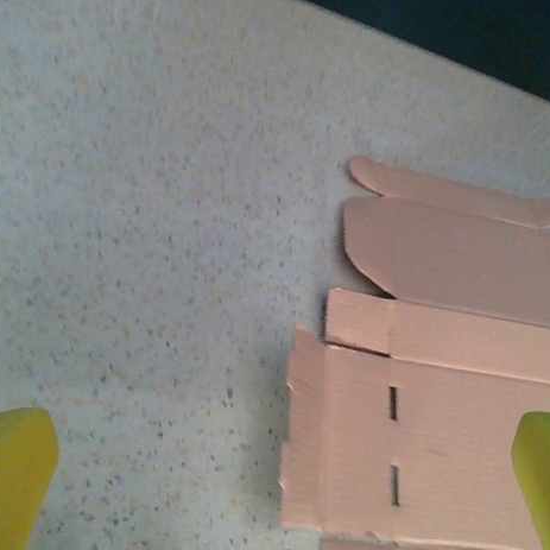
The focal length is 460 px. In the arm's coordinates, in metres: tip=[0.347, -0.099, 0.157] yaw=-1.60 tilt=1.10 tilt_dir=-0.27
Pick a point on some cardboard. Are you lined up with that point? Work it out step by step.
Cardboard: pixel (447, 244)
Spot straight below the gripper: (143, 502)
Error right in the picture ≈ 0.207 m
Error up in the picture ≈ 0.198 m
Picture right, in the arm's axes = (cos(yaw), sin(yaw)) = (cos(-1.60), sin(-1.60)) = (-0.029, -1.000)
Picture up, in the arm's axes = (-sin(yaw), cos(yaw)) = (1.000, -0.029)
Move = error right * picture right + error up * picture up = 0.207 * (-0.029, -1.000) + 0.198 * (1.000, -0.029) = (0.192, -0.213) m
Goal = tip + move = (0.347, -0.099) + (0.192, -0.213) = (0.539, -0.312) m
Length of the move = sqrt(0.192^2 + (-0.213)^2) = 0.287 m
Lined up (within 0.02 m)? 0.287 >= 0.02, so no
